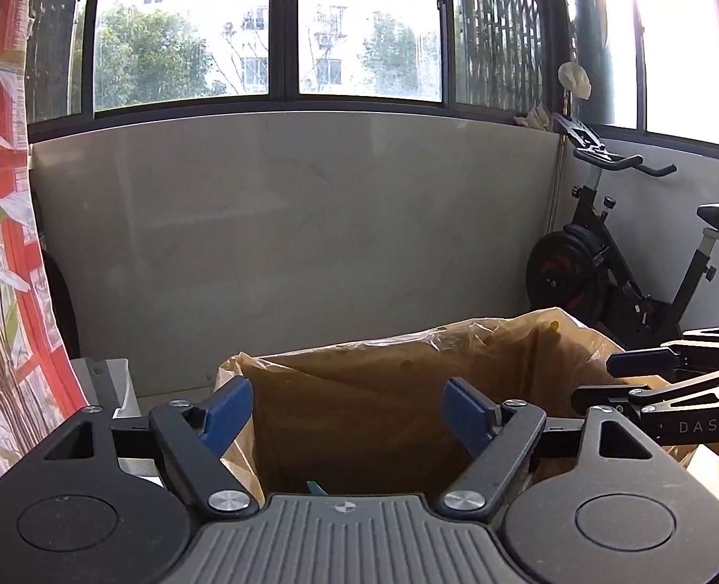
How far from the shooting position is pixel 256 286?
1387 mm

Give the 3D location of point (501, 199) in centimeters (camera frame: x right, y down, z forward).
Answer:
(65.0, -41.8, 170.4)

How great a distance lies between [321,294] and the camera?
1.505m

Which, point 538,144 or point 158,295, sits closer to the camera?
point 158,295

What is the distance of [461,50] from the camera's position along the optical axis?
5.108 ft

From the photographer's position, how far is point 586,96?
1585mm

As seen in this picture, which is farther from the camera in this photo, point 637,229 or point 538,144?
point 538,144

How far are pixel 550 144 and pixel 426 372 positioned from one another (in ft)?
6.025

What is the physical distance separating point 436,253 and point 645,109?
50.18 inches

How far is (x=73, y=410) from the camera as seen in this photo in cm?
55.2

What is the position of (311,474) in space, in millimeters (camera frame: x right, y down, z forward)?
(-42, 162, 326)

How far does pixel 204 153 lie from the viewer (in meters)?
1.158

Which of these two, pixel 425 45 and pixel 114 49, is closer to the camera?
pixel 114 49

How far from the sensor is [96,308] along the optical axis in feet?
3.813

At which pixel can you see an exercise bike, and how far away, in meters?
(622, 275), 1.309 meters

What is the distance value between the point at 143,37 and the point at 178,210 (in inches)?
26.47

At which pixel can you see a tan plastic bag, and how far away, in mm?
(408, 371), 319 mm

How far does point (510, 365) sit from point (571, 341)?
2.43 inches

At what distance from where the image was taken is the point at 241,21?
1167mm
